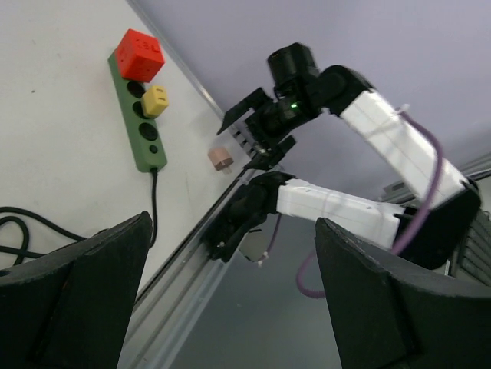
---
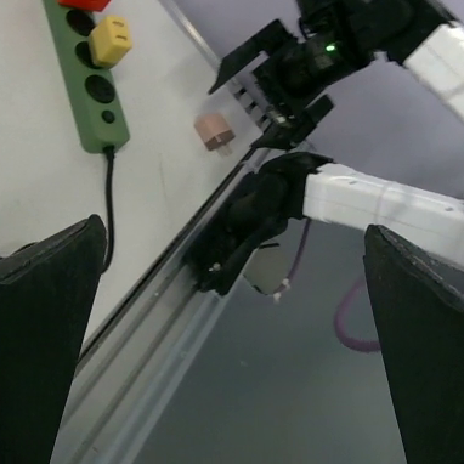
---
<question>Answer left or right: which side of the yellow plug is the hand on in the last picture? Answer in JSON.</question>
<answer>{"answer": "right"}</answer>
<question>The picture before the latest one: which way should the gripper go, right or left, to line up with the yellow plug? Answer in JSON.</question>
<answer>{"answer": "left"}</answer>
